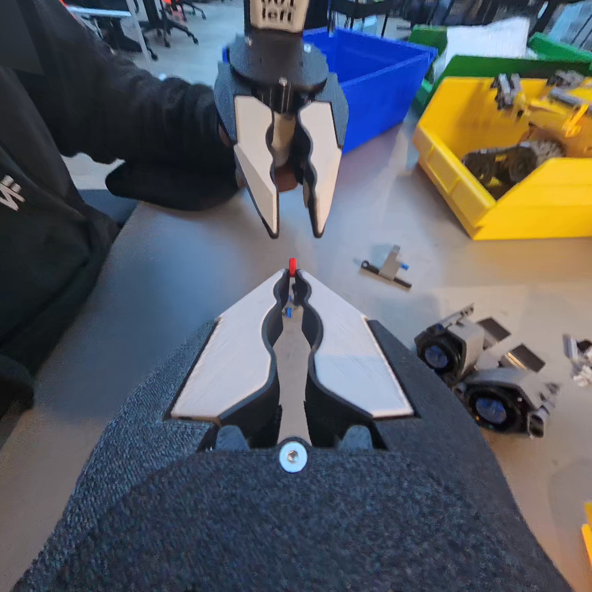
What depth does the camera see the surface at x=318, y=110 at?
18.0 cm

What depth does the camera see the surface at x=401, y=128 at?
47.5 cm

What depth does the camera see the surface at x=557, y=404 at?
19.4 cm

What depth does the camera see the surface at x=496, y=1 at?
225.3 cm

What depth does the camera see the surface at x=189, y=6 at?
429.9 cm

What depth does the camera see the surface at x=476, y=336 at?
17.4 cm

